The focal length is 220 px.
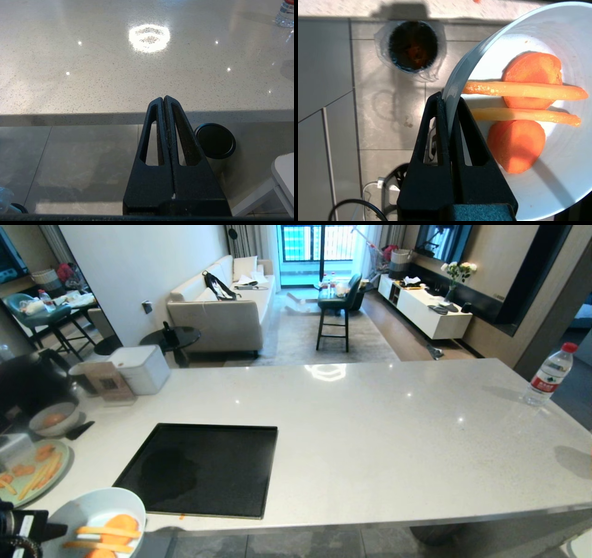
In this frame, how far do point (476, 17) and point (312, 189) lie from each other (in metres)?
0.651

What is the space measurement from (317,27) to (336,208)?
2.165ft

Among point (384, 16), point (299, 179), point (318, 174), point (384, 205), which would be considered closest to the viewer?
point (384, 16)

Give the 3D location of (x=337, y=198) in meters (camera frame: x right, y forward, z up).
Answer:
(-0.425, 0.814, -0.347)

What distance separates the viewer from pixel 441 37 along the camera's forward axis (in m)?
0.807

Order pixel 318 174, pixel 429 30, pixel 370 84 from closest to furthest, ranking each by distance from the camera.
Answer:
pixel 318 174 → pixel 429 30 → pixel 370 84

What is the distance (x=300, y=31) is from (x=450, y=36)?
0.694m

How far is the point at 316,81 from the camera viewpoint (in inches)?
24.70

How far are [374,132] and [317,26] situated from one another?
2.167ft

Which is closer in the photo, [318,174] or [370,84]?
[318,174]

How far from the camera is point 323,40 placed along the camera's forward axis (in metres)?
0.673

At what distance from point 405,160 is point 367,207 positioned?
39.2cm

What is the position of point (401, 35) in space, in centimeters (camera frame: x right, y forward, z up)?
(-17.5, 85.8, 30.4)

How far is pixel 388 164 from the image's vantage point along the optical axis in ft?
4.030

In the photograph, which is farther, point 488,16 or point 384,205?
point 384,205

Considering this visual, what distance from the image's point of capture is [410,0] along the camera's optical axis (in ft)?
0.905

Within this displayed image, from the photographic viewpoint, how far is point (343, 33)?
85.7 cm

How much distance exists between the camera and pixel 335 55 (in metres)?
0.773

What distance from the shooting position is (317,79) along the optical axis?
63.7cm

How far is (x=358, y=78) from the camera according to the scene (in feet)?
3.536

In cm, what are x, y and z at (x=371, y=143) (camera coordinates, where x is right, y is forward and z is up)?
(-41.8, 118.3, -18.5)

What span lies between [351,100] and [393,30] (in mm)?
395

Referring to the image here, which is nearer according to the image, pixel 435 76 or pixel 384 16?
pixel 384 16
